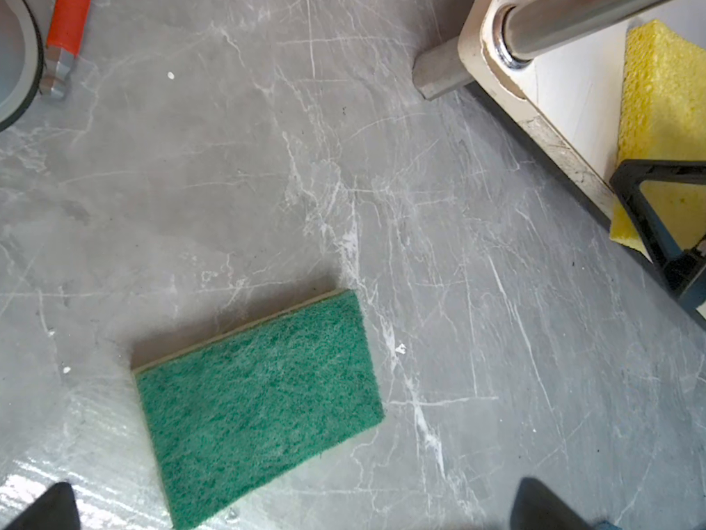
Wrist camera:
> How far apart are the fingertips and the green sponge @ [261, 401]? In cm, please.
12.4 cm.
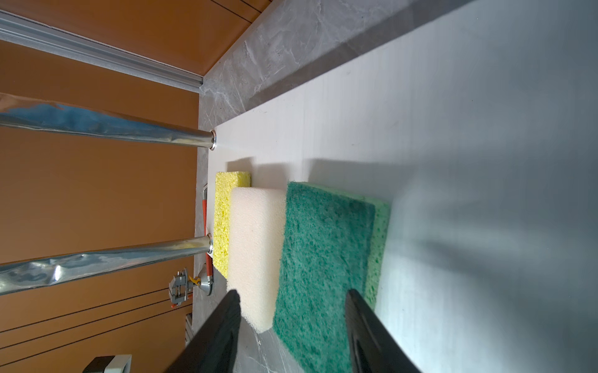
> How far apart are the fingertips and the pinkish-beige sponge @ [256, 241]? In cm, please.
9.7 cm.
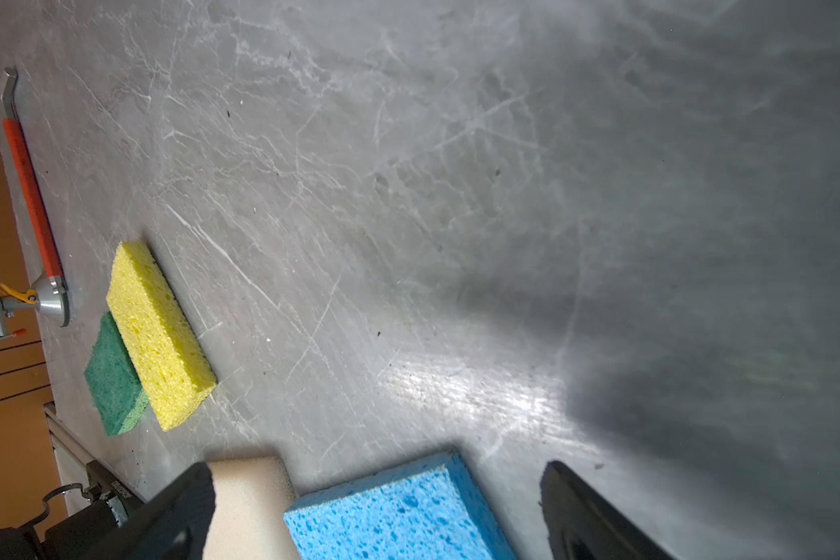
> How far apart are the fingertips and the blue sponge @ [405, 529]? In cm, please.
6.9 cm.
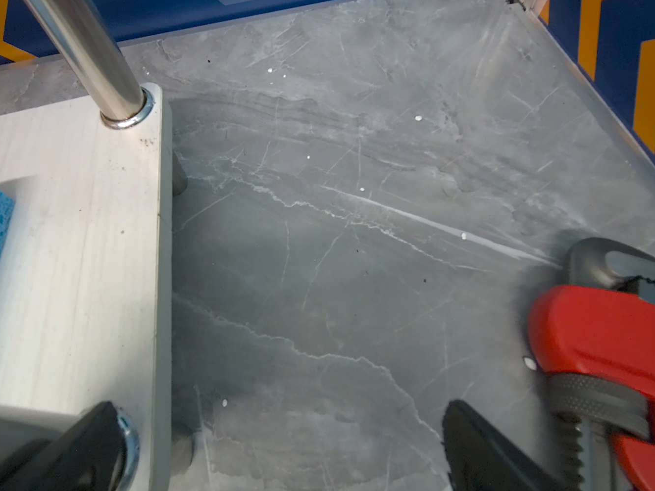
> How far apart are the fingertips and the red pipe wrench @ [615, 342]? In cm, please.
15.3 cm.
